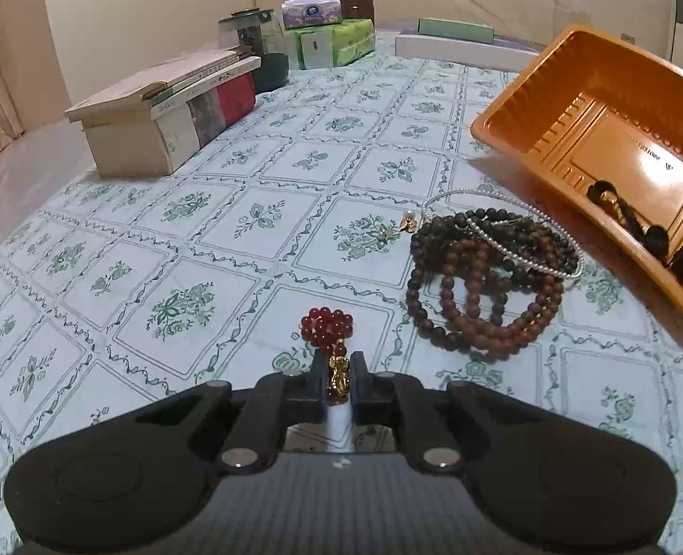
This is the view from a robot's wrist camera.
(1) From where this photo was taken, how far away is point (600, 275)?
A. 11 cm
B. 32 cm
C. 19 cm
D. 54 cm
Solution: C.
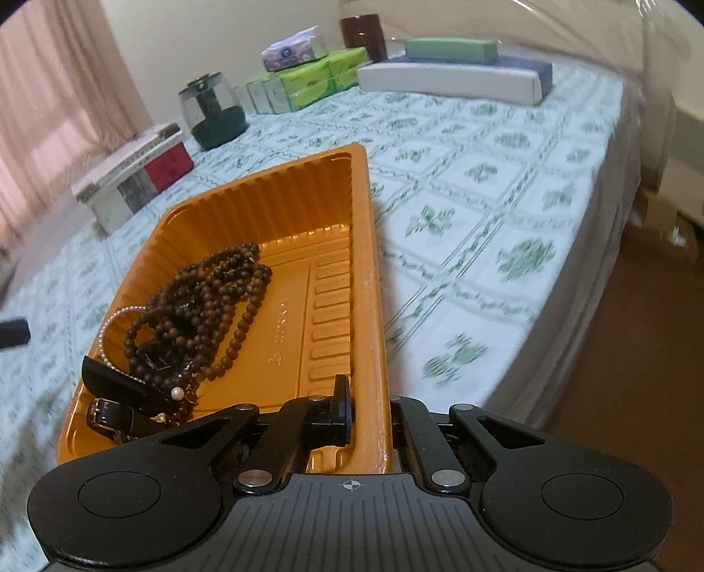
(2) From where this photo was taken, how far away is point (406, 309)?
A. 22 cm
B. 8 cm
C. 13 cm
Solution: A.
